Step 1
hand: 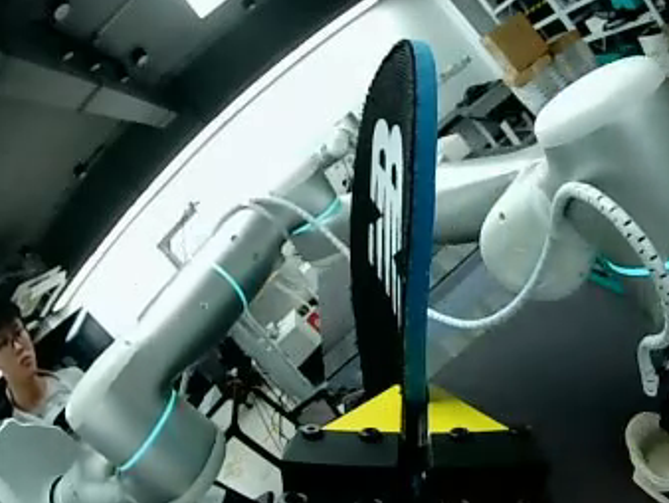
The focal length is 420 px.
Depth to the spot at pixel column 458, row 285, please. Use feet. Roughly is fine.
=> 4
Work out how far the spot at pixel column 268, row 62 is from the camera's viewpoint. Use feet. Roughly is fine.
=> 15
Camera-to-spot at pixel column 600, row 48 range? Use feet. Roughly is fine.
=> 10
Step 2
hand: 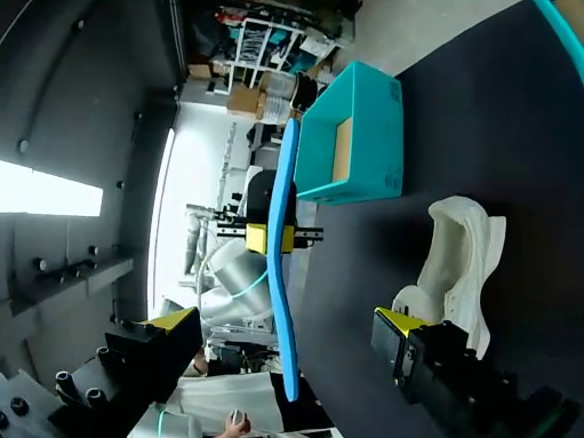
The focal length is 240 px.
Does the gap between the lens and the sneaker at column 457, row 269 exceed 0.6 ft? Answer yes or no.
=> yes
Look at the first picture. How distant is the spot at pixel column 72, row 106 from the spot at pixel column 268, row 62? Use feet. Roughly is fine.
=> 8
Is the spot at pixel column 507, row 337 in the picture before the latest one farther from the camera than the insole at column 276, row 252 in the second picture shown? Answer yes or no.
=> yes
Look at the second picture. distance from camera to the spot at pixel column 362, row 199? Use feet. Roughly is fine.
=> 2
